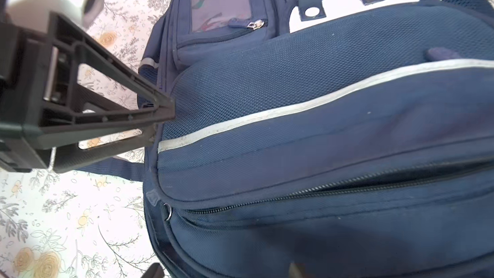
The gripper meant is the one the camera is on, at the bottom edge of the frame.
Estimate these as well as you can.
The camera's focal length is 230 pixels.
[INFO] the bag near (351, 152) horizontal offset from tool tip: 7.6 centimeters right
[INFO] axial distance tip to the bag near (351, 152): 5.6 centimeters
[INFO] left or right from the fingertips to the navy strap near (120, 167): Left
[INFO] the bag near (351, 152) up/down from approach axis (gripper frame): 2.5 centimeters up
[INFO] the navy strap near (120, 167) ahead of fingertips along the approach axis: 19.9 centimeters
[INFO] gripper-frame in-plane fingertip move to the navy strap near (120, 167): 14.0 centimeters left / 7.1 centimeters down
